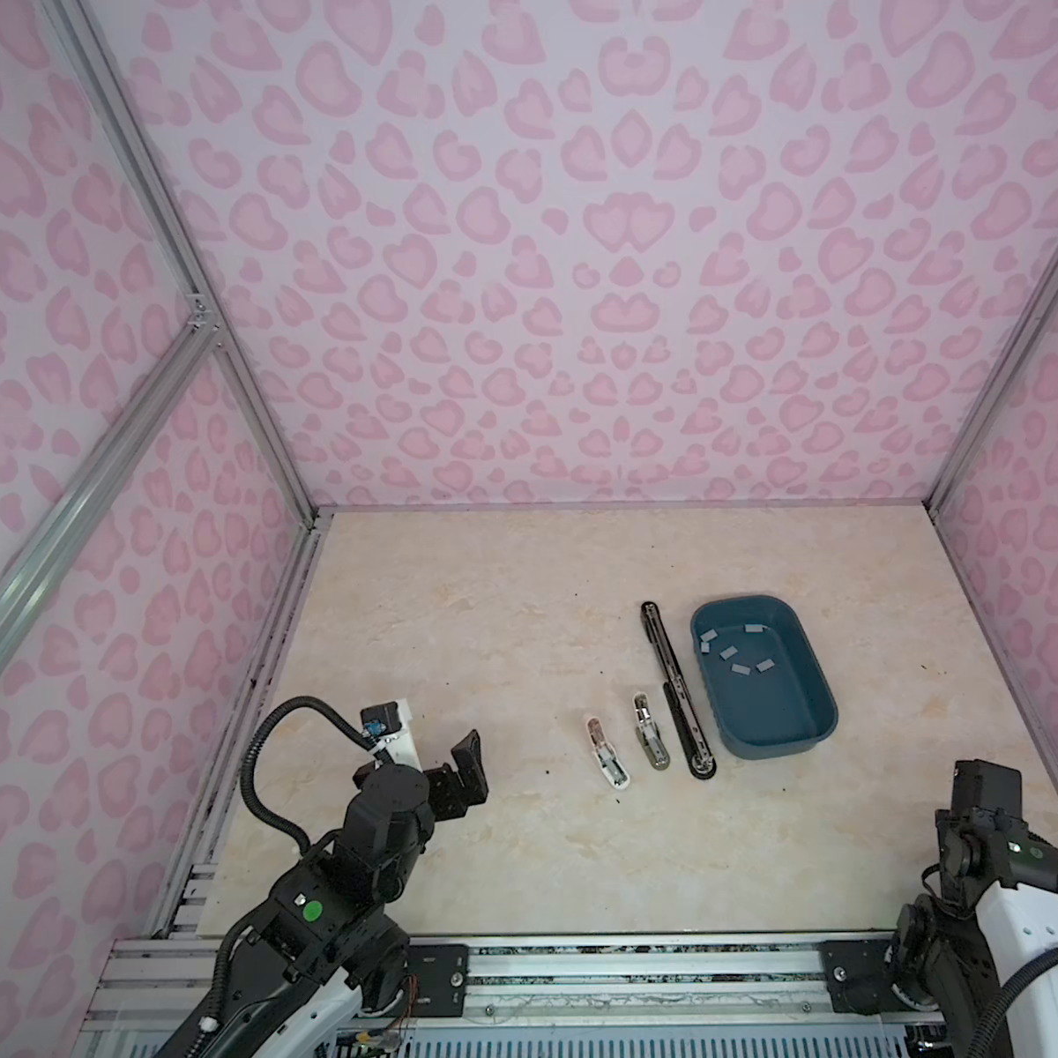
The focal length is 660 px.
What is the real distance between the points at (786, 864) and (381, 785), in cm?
53.2
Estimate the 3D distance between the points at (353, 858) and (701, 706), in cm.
53.8
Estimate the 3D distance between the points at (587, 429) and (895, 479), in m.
0.59
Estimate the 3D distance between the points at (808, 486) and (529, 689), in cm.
65.1
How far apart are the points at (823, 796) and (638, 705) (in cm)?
27.4
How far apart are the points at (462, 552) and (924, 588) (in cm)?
79.8
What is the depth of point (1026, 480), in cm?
103.1
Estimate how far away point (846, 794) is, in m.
0.89
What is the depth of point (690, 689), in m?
0.97
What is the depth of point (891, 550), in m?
1.17
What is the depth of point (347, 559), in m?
1.18
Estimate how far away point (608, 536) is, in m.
1.20
